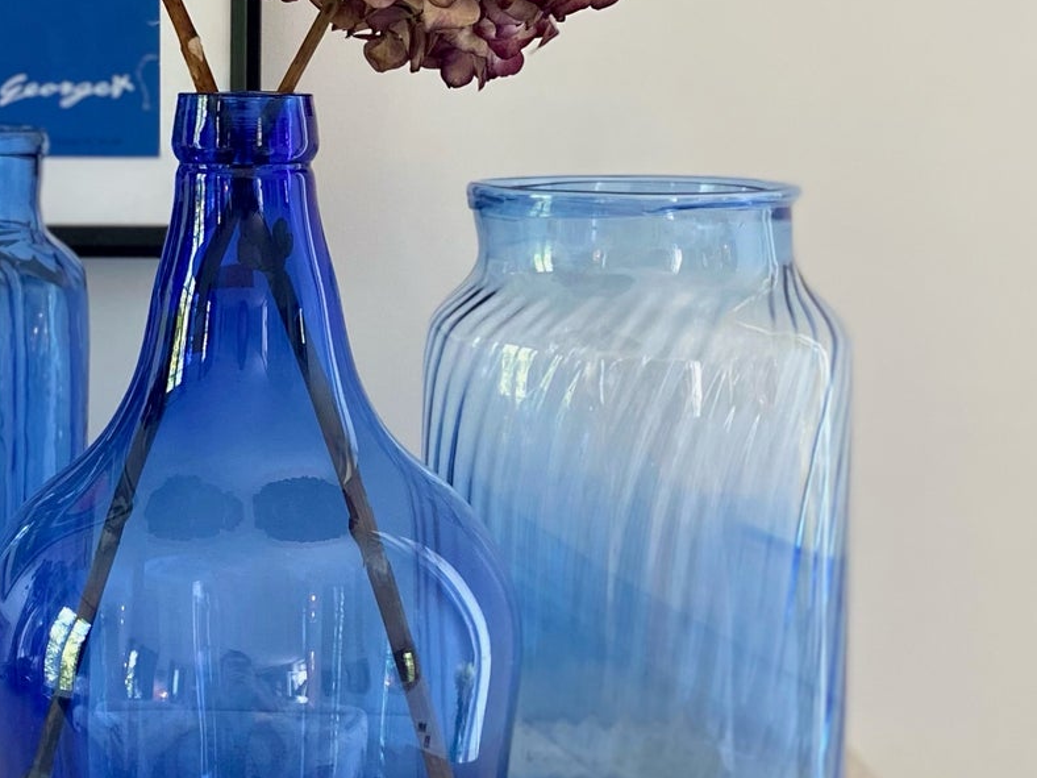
Q1. What's the distance to the blue glass vase @ (244, 712) from the camera position?
A1. About 632 millimetres

Q2. Let me know the depth of the jar mouth @ (624, 195).
A2. About 790 millimetres

Q3. longest dimension the jar mouth @ (624, 195)
A3. About 109 millimetres

